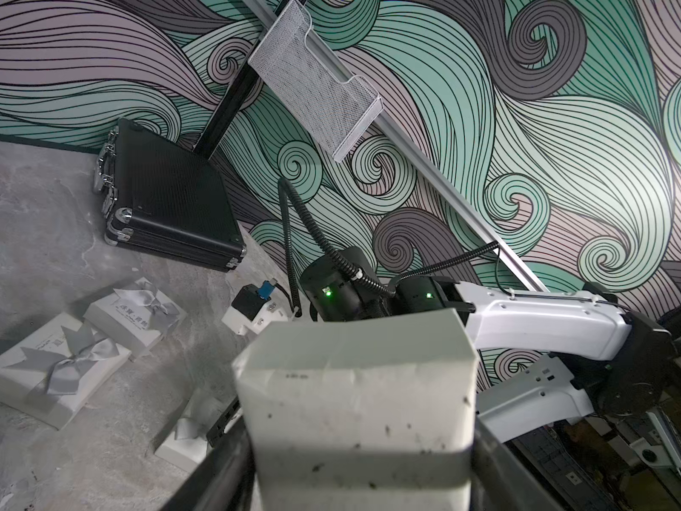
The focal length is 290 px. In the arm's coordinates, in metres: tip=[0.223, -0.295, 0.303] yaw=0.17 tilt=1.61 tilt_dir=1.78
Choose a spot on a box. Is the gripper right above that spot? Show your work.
Box: pixel (29, 387)
Spot straight below the gripper: (355, 423)
Gap right in the picture ≈ -0.143 m
Gap up in the picture ≈ 0.113 m
Picture right, in the arm's axes = (cos(yaw), sin(yaw)) = (cos(0.17), sin(0.17)) = (0.986, 0.169)
Picture up, in the arm's axes = (-sin(yaw), cos(yaw)) = (-0.169, 0.986)
Move = gap right · picture right + gap up · picture up = -0.143 · (0.986, 0.169) + 0.113 · (-0.169, 0.986) = (-0.160, 0.087) m
New position = tip + move = (0.223, -0.295) + (-0.160, 0.087) = (0.063, -0.208) m
Length of the move = √((-0.160)² + 0.087²) = 0.182 m
Lined up (within 0.02 m)? 0.182 ≥ 0.02, so no
